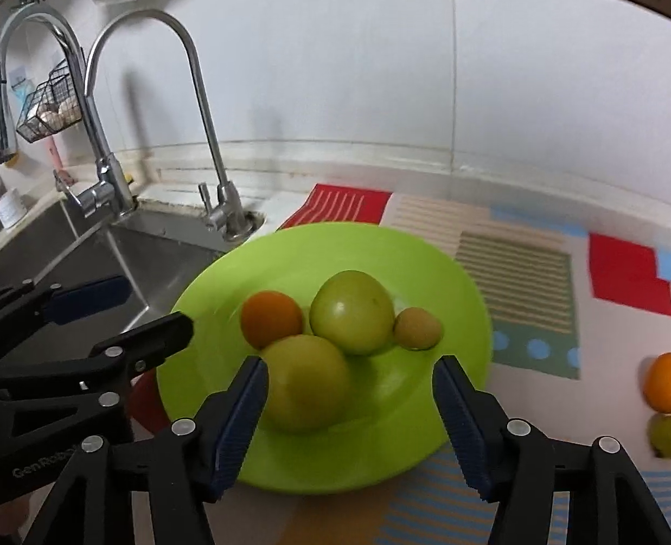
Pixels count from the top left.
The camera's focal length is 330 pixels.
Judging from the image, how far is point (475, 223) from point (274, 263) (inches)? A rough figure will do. Approximately 7in.
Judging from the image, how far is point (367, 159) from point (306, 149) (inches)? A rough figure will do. Approximately 3in.
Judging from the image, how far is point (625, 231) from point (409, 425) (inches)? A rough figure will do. Approximately 11in.
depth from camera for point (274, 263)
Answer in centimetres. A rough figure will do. Approximately 27cm.
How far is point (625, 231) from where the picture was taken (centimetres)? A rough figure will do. Approximately 24cm.
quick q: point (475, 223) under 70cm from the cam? Yes.
